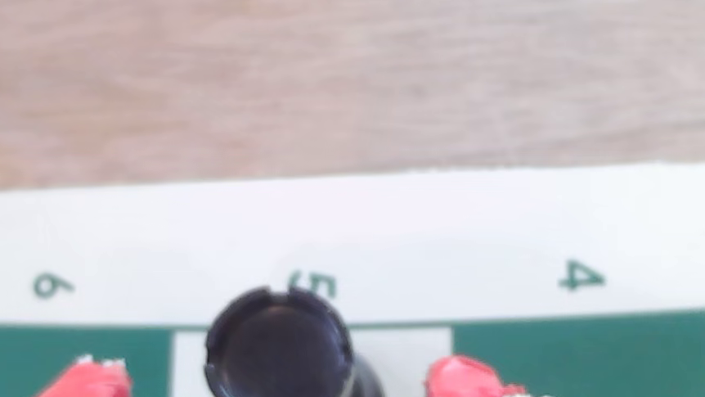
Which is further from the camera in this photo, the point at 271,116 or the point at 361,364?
the point at 271,116

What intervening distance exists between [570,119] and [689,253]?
2.7 centimetres

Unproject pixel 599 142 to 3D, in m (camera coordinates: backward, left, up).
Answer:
(-0.148, -0.037, 0.008)

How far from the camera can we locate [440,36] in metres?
0.156

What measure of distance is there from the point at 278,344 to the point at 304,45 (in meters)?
0.064

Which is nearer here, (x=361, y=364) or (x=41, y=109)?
(x=361, y=364)

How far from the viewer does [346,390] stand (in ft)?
0.346

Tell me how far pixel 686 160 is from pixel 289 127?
6.0 centimetres

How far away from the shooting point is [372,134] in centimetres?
15.0

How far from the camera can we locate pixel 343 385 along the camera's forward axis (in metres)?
0.105

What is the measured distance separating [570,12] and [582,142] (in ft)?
0.078

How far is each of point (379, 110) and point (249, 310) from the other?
5.3 cm

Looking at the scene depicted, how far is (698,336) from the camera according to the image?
134 mm

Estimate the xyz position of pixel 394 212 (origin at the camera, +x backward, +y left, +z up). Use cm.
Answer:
(-14.4, -0.6, -0.2)

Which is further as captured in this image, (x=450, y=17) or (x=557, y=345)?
(x=450, y=17)

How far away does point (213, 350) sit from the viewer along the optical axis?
0.106m

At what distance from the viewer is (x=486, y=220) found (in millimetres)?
143

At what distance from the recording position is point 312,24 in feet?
0.520

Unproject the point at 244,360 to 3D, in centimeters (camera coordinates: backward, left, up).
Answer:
(-10.6, 1.1, -1.7)

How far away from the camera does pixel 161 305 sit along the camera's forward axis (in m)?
0.140

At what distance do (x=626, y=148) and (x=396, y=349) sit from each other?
0.046 metres
